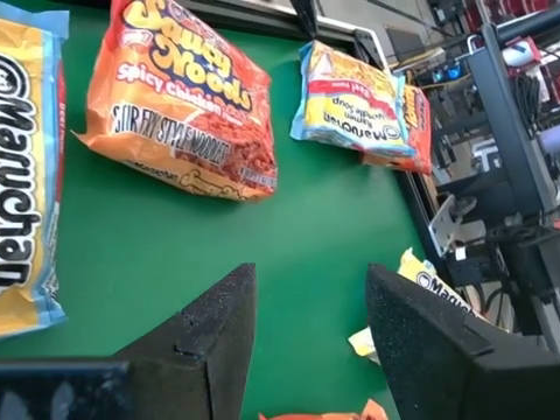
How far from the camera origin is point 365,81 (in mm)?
412

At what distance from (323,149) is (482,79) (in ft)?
2.263

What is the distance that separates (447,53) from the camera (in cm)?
96.1

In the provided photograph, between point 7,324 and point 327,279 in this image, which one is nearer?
point 7,324

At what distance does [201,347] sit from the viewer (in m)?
0.061

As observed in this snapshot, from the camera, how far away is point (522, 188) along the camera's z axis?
0.843 meters

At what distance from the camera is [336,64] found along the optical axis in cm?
39.0

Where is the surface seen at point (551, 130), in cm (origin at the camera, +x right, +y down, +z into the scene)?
(85.6, -25.2, 118.9)

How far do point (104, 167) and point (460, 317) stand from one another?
0.624 feet

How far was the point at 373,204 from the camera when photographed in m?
0.451

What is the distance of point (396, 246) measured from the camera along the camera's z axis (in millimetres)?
467

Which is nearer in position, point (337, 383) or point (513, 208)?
point (337, 383)

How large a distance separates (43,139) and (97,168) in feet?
0.144

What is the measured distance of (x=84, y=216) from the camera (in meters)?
0.189

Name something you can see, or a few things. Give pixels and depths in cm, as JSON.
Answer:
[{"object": "orange packet", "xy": [181, 99], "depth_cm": 20.5}]

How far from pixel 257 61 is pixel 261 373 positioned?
264mm

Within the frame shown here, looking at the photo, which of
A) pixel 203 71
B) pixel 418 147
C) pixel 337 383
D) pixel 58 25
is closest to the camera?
pixel 58 25

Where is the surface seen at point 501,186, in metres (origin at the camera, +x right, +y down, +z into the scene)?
(0.512, -0.055, 0.873)
